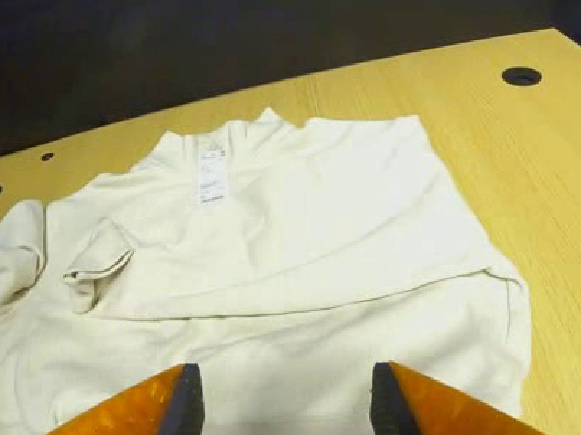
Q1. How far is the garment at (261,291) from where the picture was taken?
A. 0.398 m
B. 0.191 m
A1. A. 0.398 m

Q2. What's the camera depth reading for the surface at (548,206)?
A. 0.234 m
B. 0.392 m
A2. B. 0.392 m

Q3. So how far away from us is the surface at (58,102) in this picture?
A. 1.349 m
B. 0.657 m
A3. B. 0.657 m

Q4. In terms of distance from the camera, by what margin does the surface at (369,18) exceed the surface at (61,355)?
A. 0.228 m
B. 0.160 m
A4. A. 0.228 m

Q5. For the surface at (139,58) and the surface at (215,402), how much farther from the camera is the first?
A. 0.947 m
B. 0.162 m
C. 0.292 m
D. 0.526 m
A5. C. 0.292 m

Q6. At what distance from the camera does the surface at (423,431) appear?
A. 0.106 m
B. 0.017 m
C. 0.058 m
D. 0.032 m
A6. A. 0.106 m

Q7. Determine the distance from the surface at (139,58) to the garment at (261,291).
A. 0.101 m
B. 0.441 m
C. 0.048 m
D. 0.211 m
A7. B. 0.441 m

